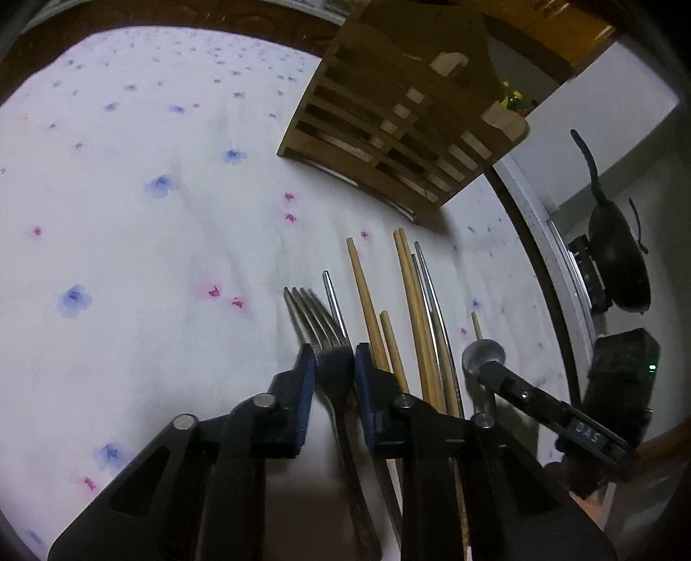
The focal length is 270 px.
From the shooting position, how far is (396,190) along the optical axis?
0.20 metres

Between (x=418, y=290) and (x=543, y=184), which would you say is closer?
(x=418, y=290)

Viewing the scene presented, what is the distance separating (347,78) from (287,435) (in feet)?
0.59

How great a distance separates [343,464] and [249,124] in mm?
239

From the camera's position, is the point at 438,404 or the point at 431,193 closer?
the point at 438,404

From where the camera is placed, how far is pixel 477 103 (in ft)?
0.41

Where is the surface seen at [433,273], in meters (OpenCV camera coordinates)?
(0.082, -0.008, 0.206)

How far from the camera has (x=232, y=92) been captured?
190mm

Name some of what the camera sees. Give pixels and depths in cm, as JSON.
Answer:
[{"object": "wooden rack", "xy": [402, 130], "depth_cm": 15.5}, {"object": "fork", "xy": [322, 328], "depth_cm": 13.2}]

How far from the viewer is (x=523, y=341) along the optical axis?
24.9 centimetres

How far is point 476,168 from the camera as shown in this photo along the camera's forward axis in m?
0.17

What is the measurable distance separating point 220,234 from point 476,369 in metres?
0.19

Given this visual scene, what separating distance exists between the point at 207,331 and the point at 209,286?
0.02 meters

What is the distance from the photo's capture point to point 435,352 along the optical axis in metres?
0.17

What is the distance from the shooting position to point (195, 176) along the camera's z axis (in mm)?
136

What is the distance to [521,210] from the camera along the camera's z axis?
41.1 cm

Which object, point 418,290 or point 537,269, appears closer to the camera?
point 418,290

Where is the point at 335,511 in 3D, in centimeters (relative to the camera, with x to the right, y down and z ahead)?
(0.1, 11.1, 9.4)
